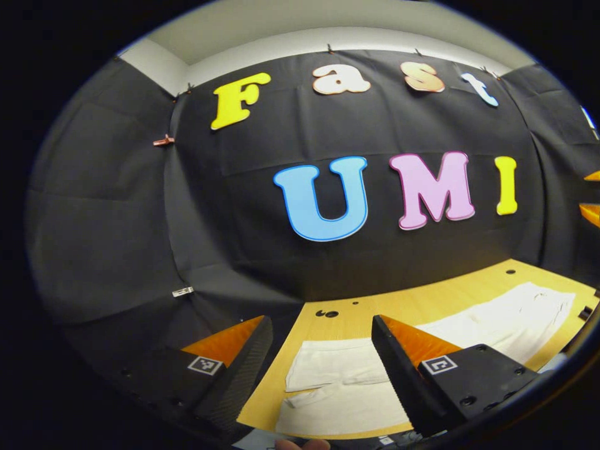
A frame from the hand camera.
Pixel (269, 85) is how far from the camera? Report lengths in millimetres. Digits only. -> 695
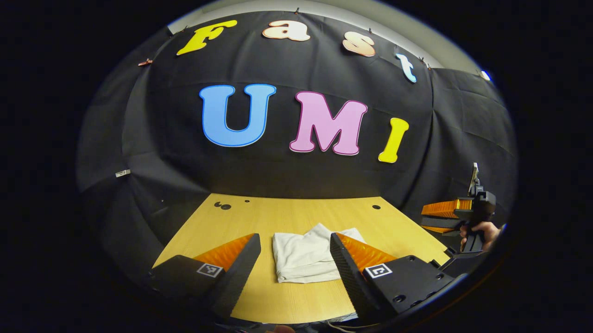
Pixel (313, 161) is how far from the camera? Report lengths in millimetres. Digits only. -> 621
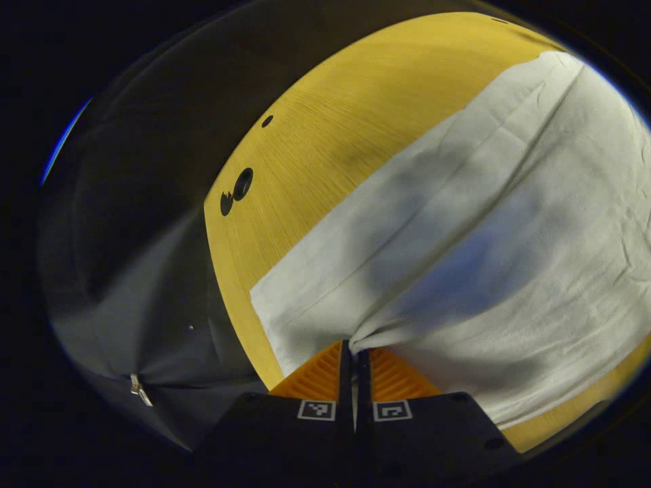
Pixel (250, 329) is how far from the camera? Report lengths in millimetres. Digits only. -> 238
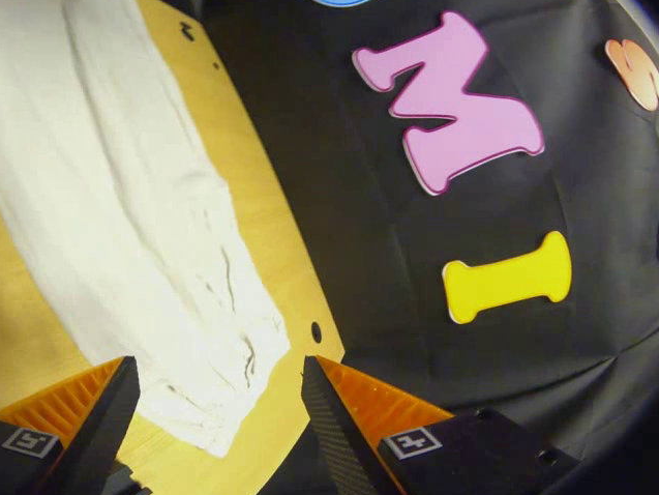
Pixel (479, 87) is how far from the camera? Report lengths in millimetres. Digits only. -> 644
